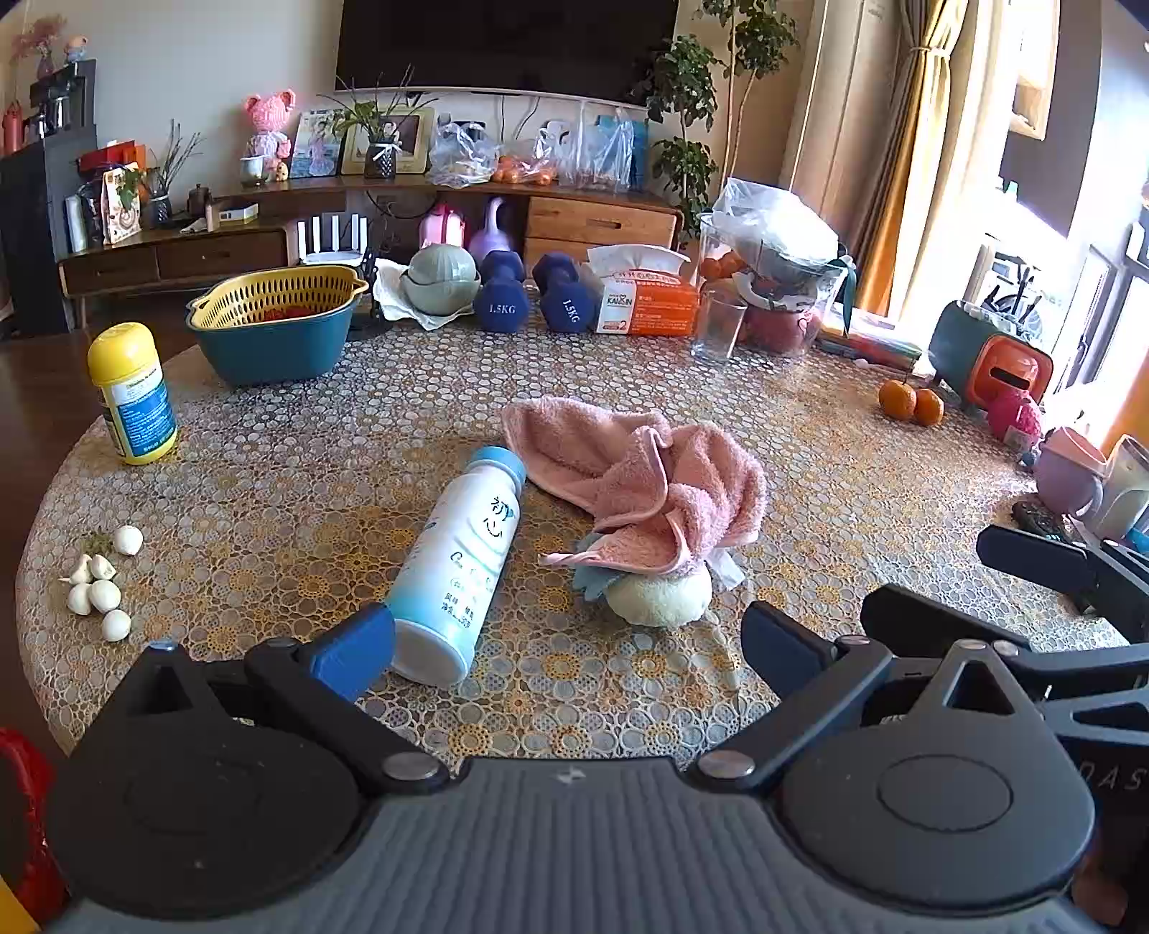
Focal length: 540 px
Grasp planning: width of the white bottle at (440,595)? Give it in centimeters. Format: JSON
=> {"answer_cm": 4.7}
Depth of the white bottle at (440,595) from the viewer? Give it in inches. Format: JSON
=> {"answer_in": 9.6}
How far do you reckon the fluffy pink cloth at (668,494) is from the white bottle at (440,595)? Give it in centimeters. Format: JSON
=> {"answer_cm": 14.3}
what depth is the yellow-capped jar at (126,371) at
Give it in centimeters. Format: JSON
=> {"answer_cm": 29.6}
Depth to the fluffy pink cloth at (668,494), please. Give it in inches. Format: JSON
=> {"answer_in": 12.2}
